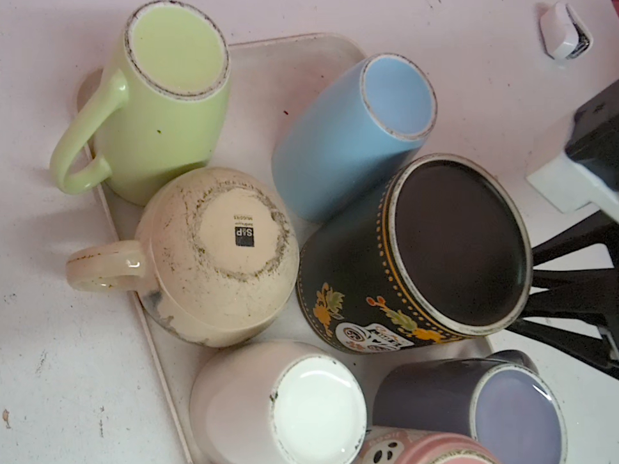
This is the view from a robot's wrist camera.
Tell me the distance from the viewpoint to the beige mug near (216, 257). In centimeters, please.
Answer: The distance between the camera and the beige mug near (216, 257) comes out to 21.7 centimetres.
Depth estimate for pixel (392, 4), please. In centimeters, please.
Answer: The camera sees pixel (392, 4) at a depth of 49.2 centimetres.
Judge whether pixel (361, 113) lies more than 20 centimetres away from the camera. Return a boolean.
Answer: true
Kindly provide the distance between pixel (361, 113) and the beige mug near (216, 257). In centimeters, please.
Answer: The distance separating pixel (361, 113) and the beige mug near (216, 257) is roughly 12.9 centimetres.
